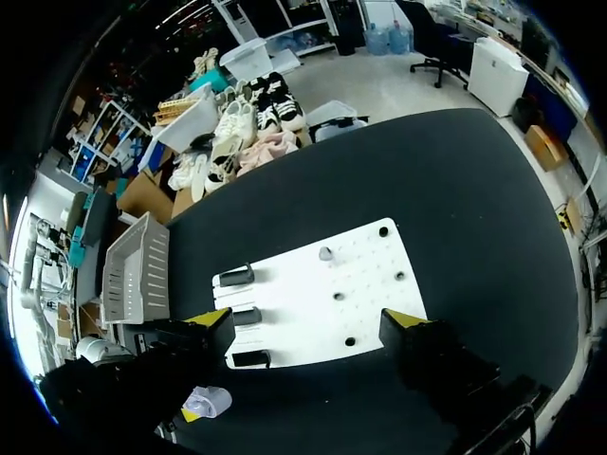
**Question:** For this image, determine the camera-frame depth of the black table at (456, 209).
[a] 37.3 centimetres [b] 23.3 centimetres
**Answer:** b

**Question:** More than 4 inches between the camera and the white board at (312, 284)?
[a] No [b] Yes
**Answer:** b

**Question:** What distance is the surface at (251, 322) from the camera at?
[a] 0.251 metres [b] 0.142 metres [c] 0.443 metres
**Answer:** a

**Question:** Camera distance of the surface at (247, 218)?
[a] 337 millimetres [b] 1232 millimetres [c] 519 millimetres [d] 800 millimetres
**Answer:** a

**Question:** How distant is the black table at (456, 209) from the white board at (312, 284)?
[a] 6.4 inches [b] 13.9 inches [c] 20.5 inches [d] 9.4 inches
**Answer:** d

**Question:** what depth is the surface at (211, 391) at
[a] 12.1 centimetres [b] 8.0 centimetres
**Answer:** a

